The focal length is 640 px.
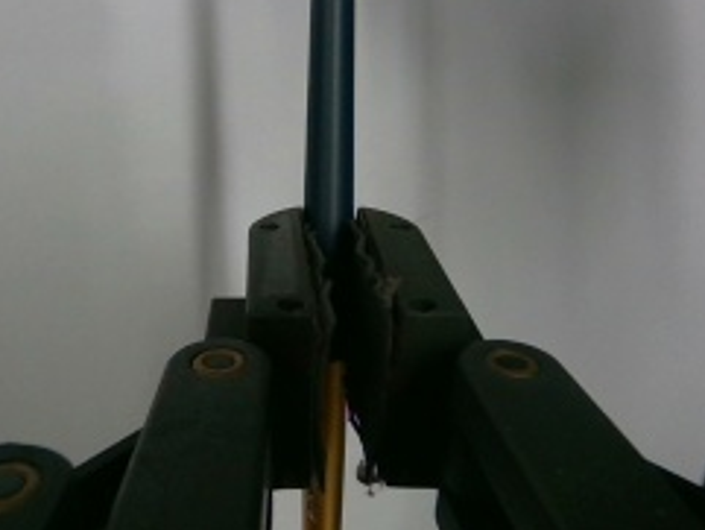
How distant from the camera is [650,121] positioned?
0.618ft

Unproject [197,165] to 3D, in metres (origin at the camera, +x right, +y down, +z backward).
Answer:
(-0.043, -0.028, -0.172)

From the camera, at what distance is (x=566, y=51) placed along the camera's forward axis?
183mm

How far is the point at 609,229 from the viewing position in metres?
0.191

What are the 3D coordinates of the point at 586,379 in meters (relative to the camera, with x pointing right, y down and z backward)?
(0.067, 0.033, -0.195)

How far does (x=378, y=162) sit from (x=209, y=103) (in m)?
0.050

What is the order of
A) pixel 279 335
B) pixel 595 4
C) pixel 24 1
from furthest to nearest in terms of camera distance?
1. pixel 595 4
2. pixel 24 1
3. pixel 279 335

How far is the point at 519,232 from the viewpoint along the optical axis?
0.613ft

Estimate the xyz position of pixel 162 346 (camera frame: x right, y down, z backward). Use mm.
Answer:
(-54, 23, -176)

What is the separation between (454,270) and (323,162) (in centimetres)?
9.9

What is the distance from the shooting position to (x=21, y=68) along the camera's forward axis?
0.530ft

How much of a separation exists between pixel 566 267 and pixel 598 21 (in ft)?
0.225

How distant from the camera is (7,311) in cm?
16.9

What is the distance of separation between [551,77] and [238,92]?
0.087 metres

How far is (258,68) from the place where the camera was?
0.561ft

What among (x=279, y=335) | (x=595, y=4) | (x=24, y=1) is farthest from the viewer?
(x=595, y=4)

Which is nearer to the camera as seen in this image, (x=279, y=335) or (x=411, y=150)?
(x=279, y=335)

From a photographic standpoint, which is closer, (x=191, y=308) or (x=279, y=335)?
(x=279, y=335)

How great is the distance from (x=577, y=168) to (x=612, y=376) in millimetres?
61

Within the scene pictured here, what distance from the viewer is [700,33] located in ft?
0.615

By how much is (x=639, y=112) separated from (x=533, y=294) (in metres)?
0.058

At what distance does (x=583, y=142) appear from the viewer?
0.611 ft

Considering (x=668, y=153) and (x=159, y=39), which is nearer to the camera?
(x=159, y=39)
